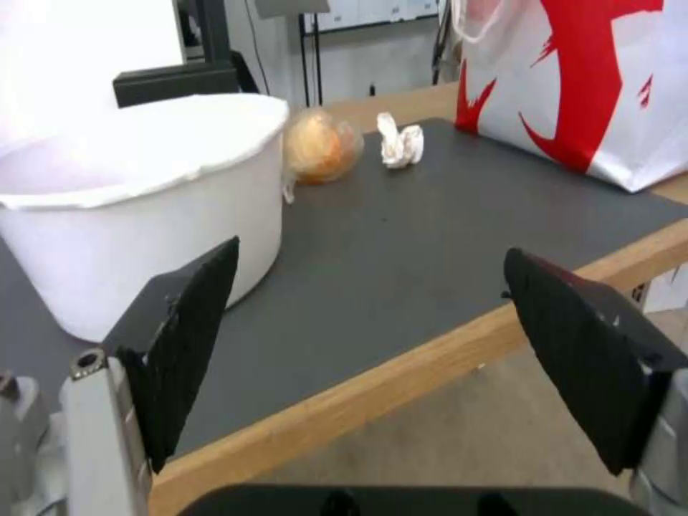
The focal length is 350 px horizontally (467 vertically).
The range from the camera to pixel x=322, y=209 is 37.5 cm.
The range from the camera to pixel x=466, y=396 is 111.9 cm.
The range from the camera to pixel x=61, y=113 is 63.6 cm.
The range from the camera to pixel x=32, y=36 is 59.1 cm.
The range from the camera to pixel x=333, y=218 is 35.9 cm.
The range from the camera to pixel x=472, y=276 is 26.5 cm.
